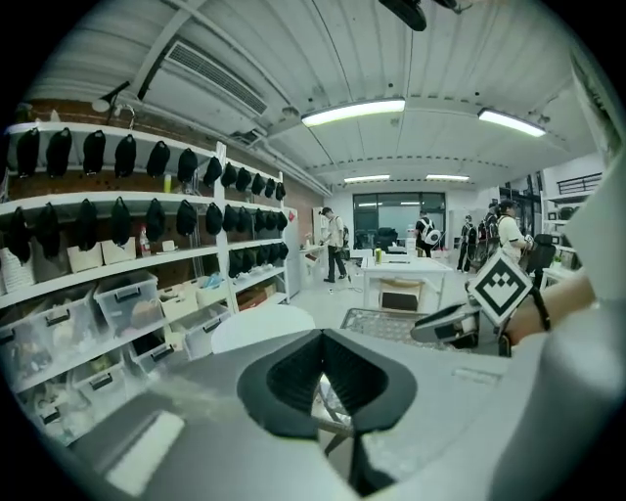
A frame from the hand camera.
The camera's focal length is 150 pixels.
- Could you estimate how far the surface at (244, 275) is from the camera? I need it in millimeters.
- About 1576mm
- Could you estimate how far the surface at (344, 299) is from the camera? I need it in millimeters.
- About 2295mm
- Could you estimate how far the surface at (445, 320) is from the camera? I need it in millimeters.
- About 170mm
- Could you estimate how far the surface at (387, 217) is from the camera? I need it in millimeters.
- About 4655mm
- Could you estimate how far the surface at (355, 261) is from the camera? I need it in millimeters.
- About 4964mm
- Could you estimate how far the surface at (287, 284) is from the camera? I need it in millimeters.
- About 2191mm
